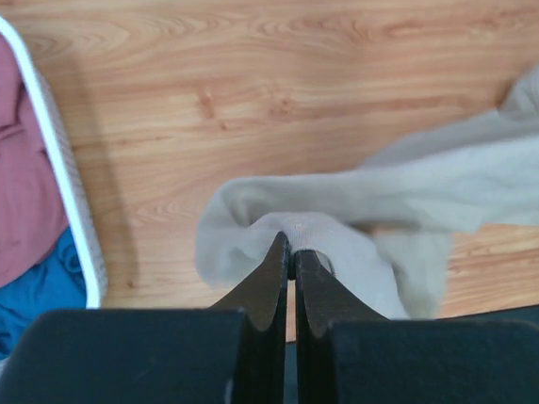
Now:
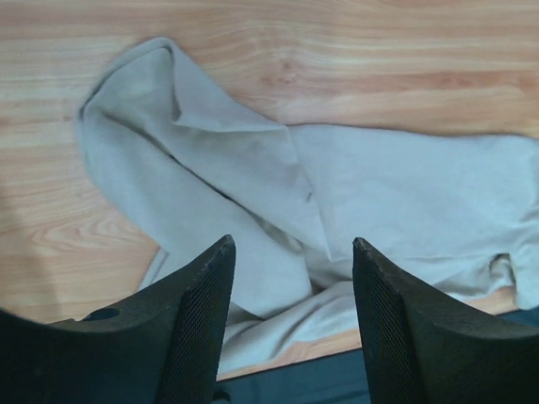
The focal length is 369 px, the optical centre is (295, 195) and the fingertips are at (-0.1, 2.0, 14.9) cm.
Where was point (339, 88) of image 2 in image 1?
[322, 113]
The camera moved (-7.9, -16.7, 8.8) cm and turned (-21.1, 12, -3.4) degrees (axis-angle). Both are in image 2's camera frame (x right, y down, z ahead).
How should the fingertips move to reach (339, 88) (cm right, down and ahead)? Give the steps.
Same point in image 1: (322, 113)
Lens distortion: small
Corrected for the turn = (322, 113) rotated by (21.1, -12, 3.4) degrees = (252, -52)
Shift in y = -52 - 88 = -140 px
Pixels from centre = -52 - 195 = -247 px
Depth = (focal length * move down - pixels from centre * move ahead) / shift = (369 * (-16.7) - (-247) * 8.8) / (-140) = (-6162.3 - (-2173.6)) / (-140) = -3988.7 / (-140) = 28.5 cm
Right of the camera = (x - centre x) * depth / focal length = (339 - 295) * 28.5 / 369 = 3.4 cm
Down from the camera = (y - centre y) * depth / focal length = (88 - 195) * 28.5 / 369 = -8.3 cm
From the fingertips = (right, down, depth) - fingertips = (3.4, -8.3, 28.5) - (-0.1, 2.0, 14.9) = (3.5, -10.3, 13.6) cm
Between the fingers? no
